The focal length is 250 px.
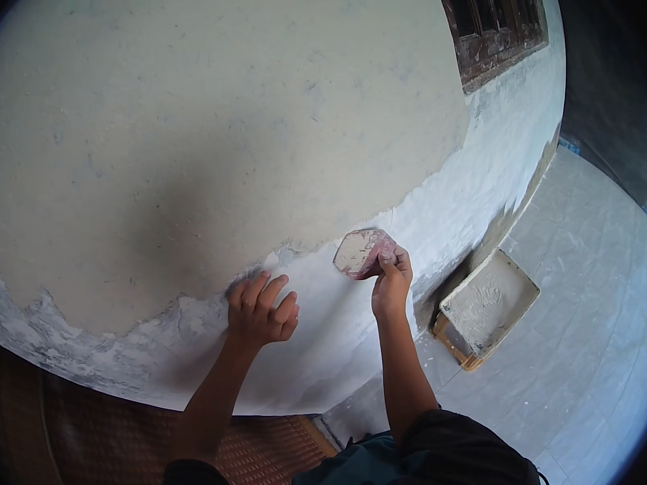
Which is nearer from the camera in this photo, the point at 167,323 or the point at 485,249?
the point at 167,323

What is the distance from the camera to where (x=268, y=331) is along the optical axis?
33.2 cm

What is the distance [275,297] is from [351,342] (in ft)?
1.626

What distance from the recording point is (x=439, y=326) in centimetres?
109.2

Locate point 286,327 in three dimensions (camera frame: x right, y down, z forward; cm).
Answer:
(-5.2, 12.3, 34.1)

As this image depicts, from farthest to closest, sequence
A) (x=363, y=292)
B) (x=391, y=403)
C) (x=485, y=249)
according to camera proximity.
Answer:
(x=485, y=249)
(x=363, y=292)
(x=391, y=403)

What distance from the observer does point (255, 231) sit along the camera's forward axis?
29.7 centimetres

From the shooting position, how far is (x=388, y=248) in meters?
0.433

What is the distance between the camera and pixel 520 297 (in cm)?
71.6

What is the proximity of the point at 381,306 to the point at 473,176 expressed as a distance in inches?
17.50

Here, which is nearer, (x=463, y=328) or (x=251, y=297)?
(x=251, y=297)

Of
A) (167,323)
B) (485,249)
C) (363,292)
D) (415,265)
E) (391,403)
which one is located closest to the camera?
(167,323)

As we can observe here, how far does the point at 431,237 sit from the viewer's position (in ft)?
1.965

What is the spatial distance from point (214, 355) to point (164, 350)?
0.097 metres

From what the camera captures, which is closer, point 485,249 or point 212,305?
point 212,305

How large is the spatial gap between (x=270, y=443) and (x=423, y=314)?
0.861 metres

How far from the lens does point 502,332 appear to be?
2.354 ft

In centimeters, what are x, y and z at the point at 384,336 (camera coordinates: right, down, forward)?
(10.4, 15.5, 38.4)

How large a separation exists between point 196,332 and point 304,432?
112.3 centimetres

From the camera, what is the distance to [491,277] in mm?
819

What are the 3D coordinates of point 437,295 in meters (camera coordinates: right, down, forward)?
(0.503, 0.229, 0.989)

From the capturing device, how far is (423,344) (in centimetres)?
120.4

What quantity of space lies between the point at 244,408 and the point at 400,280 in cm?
62.2
